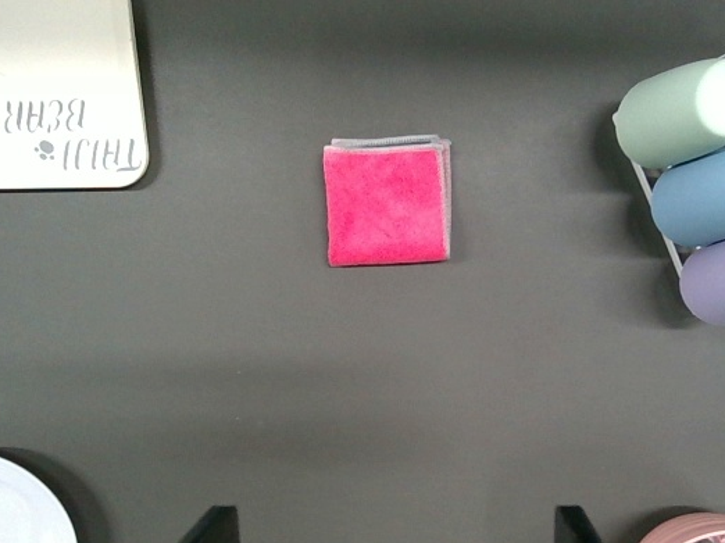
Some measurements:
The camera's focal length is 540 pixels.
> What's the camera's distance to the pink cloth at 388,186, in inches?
Roughly 20.2 in from the viewpoint.
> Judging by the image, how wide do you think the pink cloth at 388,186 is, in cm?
Roughly 11.6 cm.
